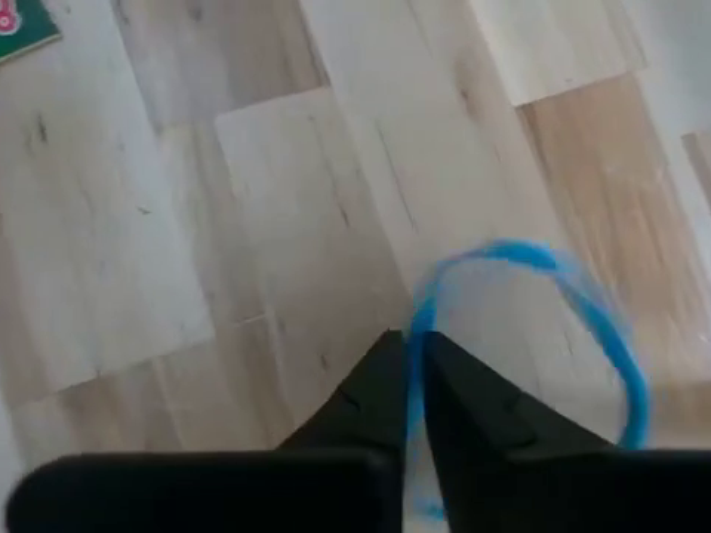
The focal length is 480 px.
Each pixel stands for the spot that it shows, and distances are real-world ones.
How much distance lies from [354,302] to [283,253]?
0.67 inches

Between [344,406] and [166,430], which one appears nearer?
[344,406]

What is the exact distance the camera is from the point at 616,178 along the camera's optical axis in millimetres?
109

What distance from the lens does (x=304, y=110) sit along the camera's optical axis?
0.098 meters

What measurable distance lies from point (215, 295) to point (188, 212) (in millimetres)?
17

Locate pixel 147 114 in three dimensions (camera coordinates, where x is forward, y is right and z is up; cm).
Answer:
(9.3, -4.0, 2.9)

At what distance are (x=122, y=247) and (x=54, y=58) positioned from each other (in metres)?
0.038

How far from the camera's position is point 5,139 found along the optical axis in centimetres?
8.9

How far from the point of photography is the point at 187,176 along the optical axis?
94 mm

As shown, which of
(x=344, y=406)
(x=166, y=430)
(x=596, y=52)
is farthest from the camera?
(x=596, y=52)

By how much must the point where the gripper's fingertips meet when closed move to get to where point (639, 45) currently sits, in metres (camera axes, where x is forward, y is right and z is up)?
(0.004, 0.054, 0.072)

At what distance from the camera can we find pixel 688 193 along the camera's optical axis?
0.365 feet

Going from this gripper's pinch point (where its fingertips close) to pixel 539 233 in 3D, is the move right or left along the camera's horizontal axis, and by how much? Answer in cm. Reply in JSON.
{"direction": "right", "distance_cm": 2.5}

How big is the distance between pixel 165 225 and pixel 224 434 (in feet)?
0.134

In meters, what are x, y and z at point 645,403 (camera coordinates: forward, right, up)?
(0.105, 0.066, -0.031)

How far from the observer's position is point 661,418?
0.106 meters

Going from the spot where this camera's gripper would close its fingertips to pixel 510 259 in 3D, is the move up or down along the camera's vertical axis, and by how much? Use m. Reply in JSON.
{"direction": "up", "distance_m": 0.019}

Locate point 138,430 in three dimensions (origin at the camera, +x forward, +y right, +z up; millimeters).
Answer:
(89, -40, -30)

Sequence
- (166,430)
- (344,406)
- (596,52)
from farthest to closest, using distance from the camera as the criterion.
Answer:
(596,52)
(166,430)
(344,406)

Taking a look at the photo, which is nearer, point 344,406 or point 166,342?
point 344,406

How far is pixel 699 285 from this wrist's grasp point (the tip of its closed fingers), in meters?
0.068

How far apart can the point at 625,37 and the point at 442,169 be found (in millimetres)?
59

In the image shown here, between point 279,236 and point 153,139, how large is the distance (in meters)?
0.030

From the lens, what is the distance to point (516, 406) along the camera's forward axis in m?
0.069

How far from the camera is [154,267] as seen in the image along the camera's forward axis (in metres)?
0.092

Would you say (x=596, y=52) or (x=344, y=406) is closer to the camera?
(x=344, y=406)

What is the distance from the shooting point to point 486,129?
10.4cm
